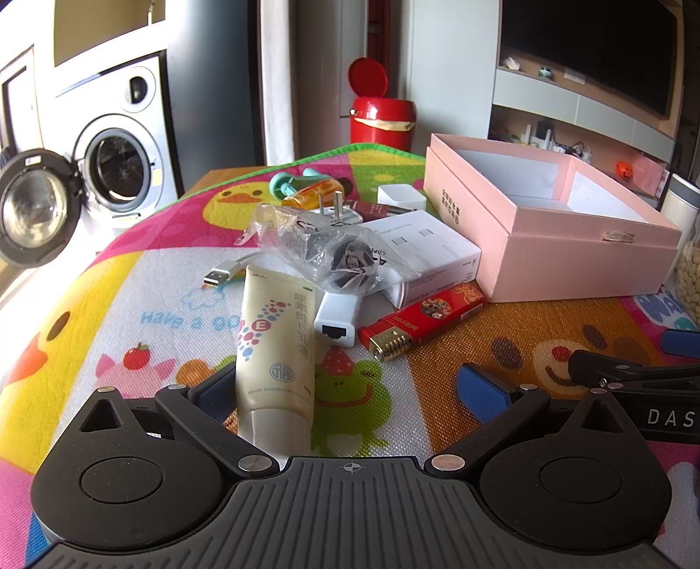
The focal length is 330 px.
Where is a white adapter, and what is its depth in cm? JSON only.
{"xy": [335, 317], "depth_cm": 15.9}
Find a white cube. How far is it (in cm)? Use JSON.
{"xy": [400, 197], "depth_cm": 28.2}
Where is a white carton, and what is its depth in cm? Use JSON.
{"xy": [420, 254], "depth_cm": 19.5}
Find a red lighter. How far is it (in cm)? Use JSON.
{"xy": [420, 322], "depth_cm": 16.9}
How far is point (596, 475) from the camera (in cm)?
4.5
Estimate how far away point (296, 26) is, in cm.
97.6
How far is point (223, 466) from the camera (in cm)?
6.0
